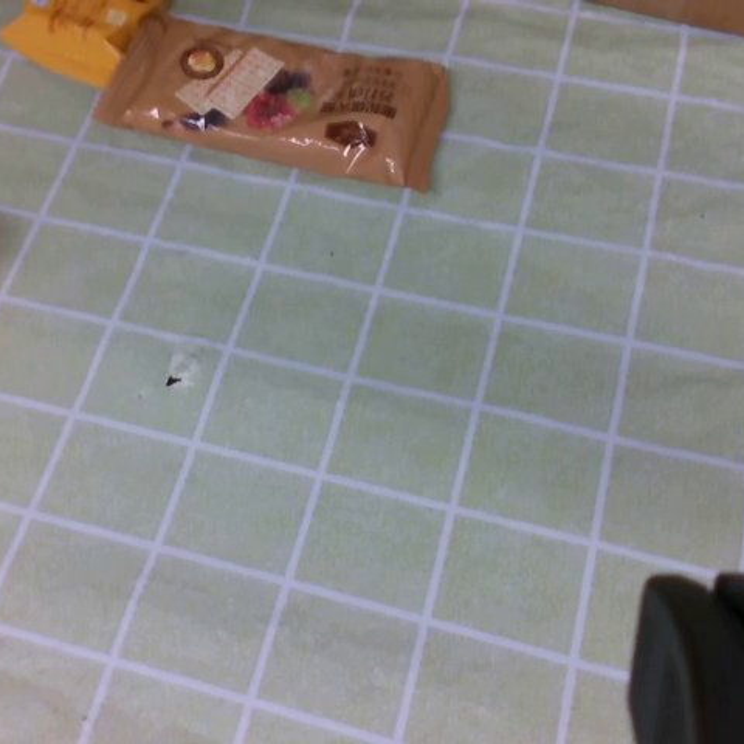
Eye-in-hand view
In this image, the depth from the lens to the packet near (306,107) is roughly 0.386 m.
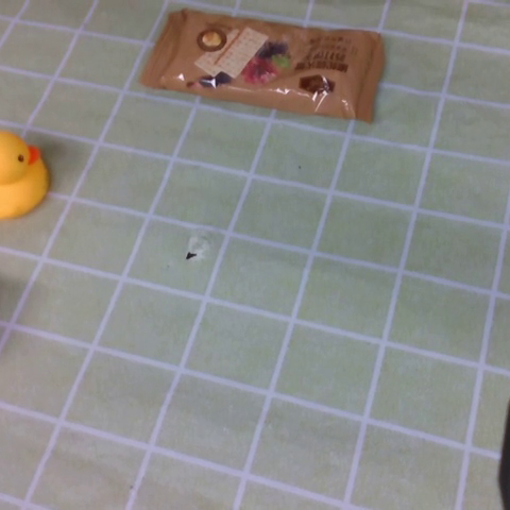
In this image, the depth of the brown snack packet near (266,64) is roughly 0.385 m.
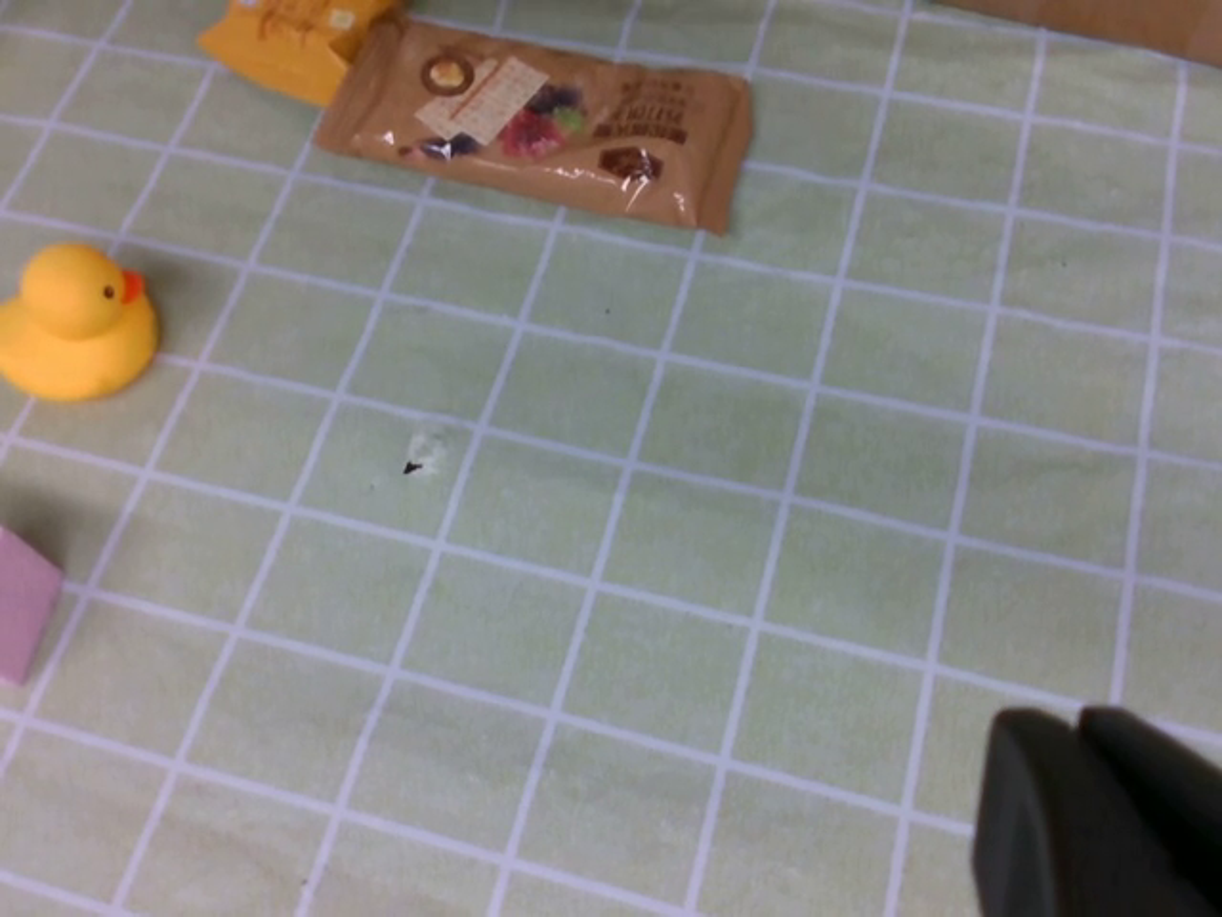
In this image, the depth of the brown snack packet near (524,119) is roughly 0.391 m.
